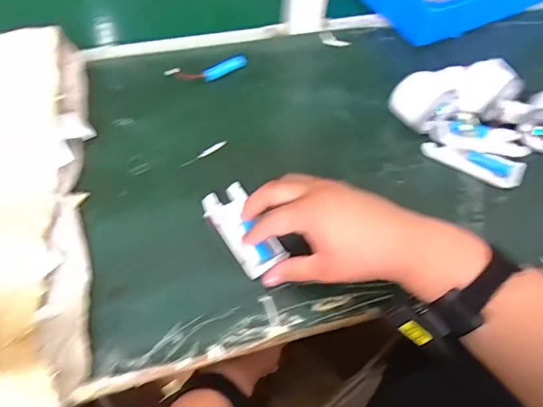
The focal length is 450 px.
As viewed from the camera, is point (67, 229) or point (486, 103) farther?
point (486, 103)

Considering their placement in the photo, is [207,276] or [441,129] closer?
[207,276]

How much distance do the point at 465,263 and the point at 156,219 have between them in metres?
0.303

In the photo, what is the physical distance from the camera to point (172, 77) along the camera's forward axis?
56.8cm

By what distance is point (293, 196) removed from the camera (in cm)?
40.6

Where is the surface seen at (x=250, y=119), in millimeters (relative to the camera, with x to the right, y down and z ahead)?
(-26, -104, 565)

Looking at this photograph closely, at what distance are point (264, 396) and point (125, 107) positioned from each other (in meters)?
0.740

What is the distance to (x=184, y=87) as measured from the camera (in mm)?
570

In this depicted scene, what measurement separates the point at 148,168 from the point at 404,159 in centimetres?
30.0

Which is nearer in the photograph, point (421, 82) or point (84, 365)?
point (84, 365)

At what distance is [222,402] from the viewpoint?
43.2 centimetres

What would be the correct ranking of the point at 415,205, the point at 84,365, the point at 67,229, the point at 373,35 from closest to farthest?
the point at 84,365 → the point at 67,229 → the point at 415,205 → the point at 373,35

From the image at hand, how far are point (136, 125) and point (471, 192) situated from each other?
39.6 centimetres

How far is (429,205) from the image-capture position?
0.511 m

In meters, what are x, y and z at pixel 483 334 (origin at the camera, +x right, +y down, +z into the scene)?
(0.178, 0.110, 0.385)

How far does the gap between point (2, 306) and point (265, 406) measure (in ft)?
2.479

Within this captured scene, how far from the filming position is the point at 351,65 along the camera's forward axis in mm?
625

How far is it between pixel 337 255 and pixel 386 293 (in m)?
0.079

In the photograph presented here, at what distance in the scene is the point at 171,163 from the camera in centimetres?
51.8

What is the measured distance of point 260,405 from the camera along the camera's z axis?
1.012m

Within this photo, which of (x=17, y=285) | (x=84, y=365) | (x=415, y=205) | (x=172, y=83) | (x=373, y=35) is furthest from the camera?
(x=373, y=35)

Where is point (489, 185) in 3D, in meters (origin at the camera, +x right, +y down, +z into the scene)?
(0.247, -0.021, 0.520)

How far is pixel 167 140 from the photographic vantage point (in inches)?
20.97
